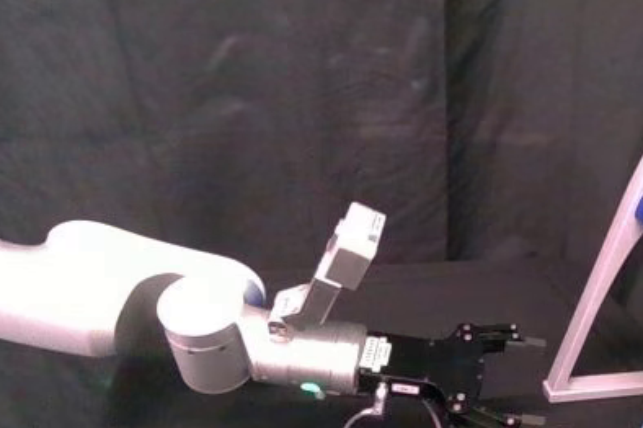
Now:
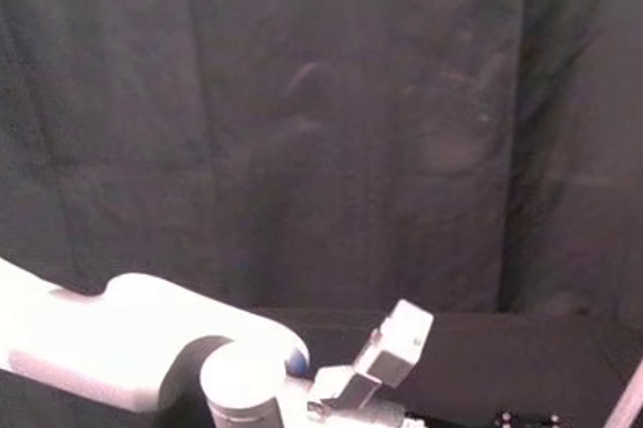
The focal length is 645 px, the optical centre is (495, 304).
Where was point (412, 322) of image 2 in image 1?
[366, 219]
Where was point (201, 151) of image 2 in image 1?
[129, 116]
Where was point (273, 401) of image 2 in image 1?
[234, 327]
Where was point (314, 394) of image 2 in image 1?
[274, 315]
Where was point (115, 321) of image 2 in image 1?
[60, 267]
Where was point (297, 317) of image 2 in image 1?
hidden
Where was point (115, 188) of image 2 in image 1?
[40, 163]
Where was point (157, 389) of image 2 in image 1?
[112, 330]
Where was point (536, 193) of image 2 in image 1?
[474, 137]
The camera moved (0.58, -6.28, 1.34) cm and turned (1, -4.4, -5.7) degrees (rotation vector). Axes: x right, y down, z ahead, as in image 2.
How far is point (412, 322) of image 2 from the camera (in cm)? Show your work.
Match in image 1: (366, 219)
Lens distortion: small
With the camera's turn undone = (366, 219) rotated by (-1, 4.4, 5.7) degrees = (425, 222)
Shift in y = 222 - 322 = -100 px
Pixels from centre = 222 - 304 = -82 px
Depth = (focal length * move down - pixels from centre * move ahead) / shift = (645 * (-6.28) - (-82) * 1.34) / (-100) = (-4050.6 - (-109.88)) / (-100) = -3940.72 / (-100) = 39.4 cm
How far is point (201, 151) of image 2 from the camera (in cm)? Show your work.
Match in image 1: (129, 116)
Lens distortion: small
With the camera's turn undone = (129, 116) rotated by (-1, 4.4, 5.7) degrees = (212, 104)
Shift in y = 104 - 151 = -47 px
Pixels from centre = 104 - 304 = -200 px
Depth = (focal length * move down - pixels from centre * move ahead) / shift = (645 * (-6.28) - (-200) * 1.34) / (-47) = (-4050.6 - (-268)) / (-47) = -3782.6 / (-47) = 80.5 cm
